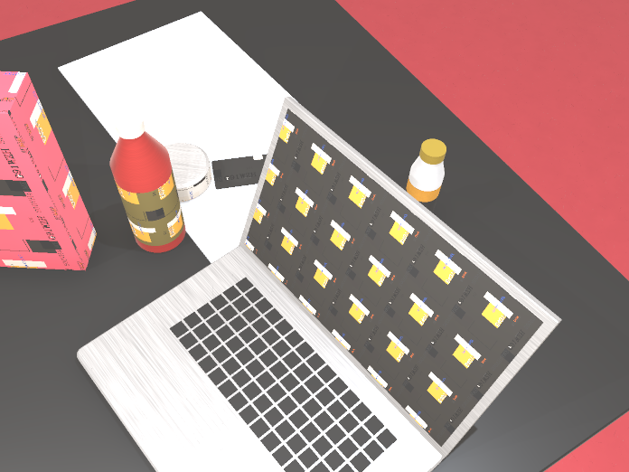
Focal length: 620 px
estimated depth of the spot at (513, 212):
85.4 cm.
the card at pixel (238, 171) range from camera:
87.7 cm.
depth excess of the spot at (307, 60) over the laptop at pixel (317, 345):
32.8 cm.
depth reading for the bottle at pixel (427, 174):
74.6 cm.
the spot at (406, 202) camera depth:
58.1 cm.
